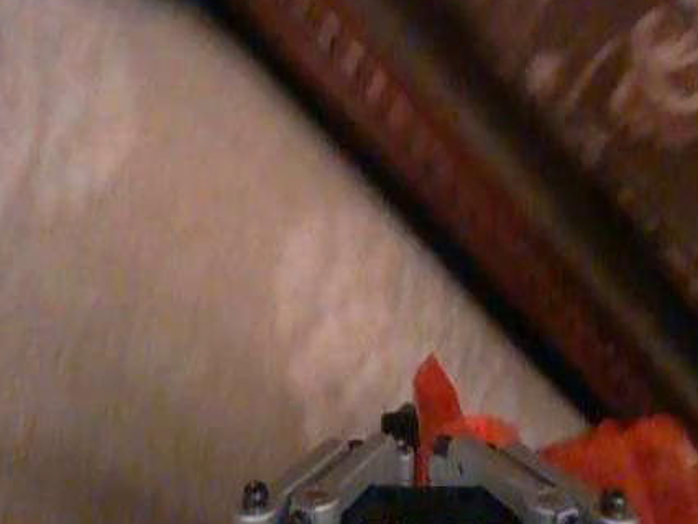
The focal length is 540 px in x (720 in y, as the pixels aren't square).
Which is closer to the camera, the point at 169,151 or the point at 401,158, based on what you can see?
the point at 169,151

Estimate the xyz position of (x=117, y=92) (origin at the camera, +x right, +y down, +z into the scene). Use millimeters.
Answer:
(-235, -130, 560)

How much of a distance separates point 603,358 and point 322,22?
1.809ft

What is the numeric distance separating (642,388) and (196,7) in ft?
2.571

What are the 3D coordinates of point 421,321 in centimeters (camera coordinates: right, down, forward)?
(9.9, 5.9, 72.1)

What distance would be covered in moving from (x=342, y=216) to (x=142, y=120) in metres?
0.264

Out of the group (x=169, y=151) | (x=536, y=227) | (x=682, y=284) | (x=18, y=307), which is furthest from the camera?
(x=536, y=227)

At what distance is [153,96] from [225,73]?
0.133 meters

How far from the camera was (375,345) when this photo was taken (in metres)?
0.625

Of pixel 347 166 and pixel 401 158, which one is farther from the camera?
pixel 347 166

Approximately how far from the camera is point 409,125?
2.280 ft

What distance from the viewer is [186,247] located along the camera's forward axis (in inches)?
20.20

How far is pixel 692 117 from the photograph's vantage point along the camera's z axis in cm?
57.2

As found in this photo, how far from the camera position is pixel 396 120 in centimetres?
69.3

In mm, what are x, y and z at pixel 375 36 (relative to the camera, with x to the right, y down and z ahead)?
(34, -212, 666)

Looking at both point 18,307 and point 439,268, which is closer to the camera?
point 18,307

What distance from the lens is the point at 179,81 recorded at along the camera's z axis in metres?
0.635

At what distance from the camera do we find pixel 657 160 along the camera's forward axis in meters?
0.587

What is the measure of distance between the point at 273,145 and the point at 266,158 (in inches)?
1.17

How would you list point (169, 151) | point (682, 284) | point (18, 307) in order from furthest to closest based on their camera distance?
point (682, 284) → point (169, 151) → point (18, 307)

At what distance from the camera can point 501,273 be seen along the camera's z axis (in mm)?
756

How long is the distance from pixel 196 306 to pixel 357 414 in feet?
0.592

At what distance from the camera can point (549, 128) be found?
61.3 cm
